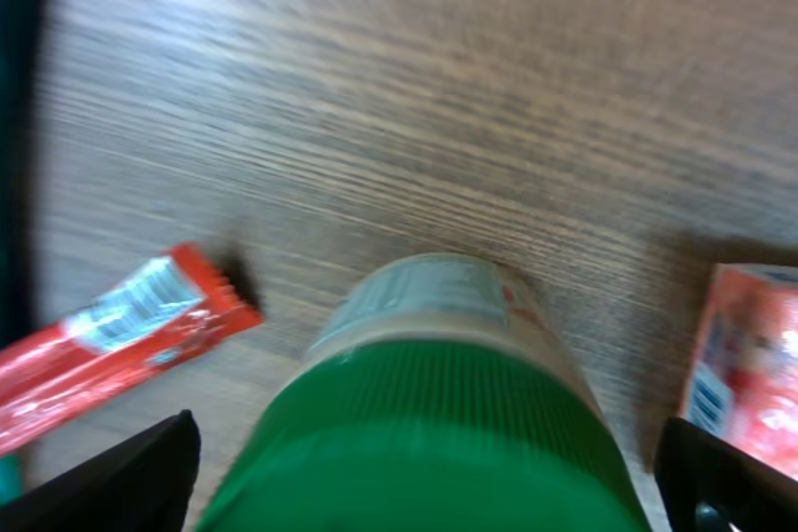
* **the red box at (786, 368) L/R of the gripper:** Right.
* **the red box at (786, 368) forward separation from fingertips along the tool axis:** 1.5 centimeters.
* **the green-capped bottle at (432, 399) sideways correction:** Right: 0.1 centimeters.
